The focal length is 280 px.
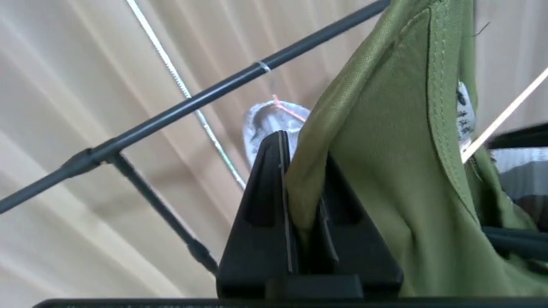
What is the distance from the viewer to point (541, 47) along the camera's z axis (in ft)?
3.058

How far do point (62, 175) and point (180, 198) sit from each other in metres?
0.455

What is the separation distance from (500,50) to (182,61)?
99.7 centimetres

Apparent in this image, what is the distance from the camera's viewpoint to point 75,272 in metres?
0.923

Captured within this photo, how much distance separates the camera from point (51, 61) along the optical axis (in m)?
0.622

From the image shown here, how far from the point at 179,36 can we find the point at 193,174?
397mm

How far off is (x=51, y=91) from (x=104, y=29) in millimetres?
197

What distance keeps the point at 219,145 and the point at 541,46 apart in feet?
3.690

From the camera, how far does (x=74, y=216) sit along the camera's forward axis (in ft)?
2.706

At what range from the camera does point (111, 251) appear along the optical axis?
0.921m

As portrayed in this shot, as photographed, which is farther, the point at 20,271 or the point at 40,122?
the point at 20,271

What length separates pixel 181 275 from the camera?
1.065m

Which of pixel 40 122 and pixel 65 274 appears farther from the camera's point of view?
pixel 65 274

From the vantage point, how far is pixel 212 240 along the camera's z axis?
39.63 inches

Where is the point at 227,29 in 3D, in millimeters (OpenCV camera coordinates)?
(-106, -314, 685)

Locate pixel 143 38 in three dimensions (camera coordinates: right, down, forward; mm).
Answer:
(-298, -279, 652)

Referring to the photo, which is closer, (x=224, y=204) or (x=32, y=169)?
(x=32, y=169)

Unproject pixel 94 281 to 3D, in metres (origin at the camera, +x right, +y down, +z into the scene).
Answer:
(-0.609, 0.433, 0.962)

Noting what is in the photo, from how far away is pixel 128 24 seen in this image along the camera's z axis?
63.1cm

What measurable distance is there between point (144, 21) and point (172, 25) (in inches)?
2.41

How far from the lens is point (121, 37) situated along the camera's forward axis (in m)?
0.638
